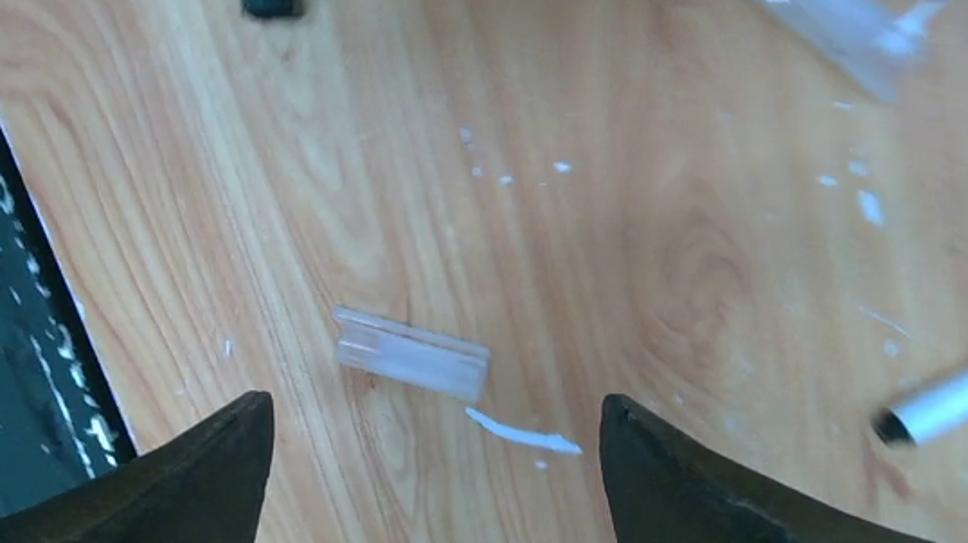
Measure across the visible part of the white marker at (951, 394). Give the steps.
Physical size ≈ 1.1 cm
Edges: (944, 380), (965, 422)
Size in the image = √((965 − 944)² + (422 − 380)²) = 47 px
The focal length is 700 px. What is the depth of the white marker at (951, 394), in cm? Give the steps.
Depth = focal length × physical size ÷ size in the image = 700 × 1.1 ÷ 47 = 16.4 cm
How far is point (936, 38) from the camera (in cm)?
16.5
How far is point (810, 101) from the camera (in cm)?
17.0
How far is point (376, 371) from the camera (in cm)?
19.2
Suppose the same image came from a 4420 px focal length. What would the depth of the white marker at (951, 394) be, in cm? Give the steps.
Depth = focal length × physical size ÷ size in the image = 4420 × 1.1 ÷ 47 = 103.4 cm
